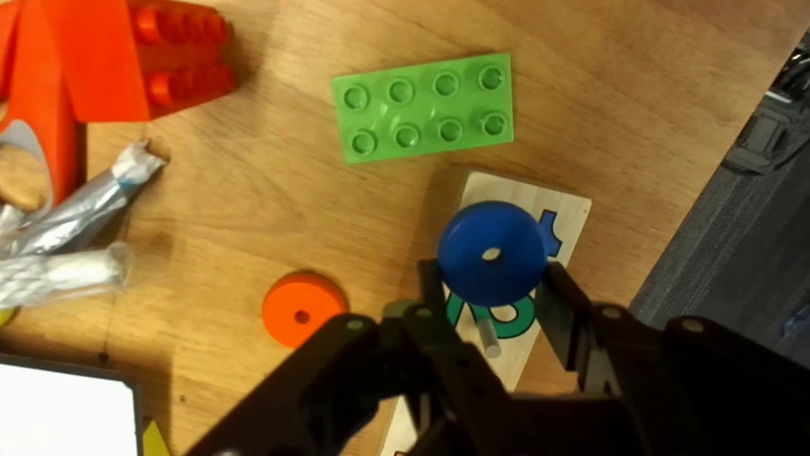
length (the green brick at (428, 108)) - 0.064 m
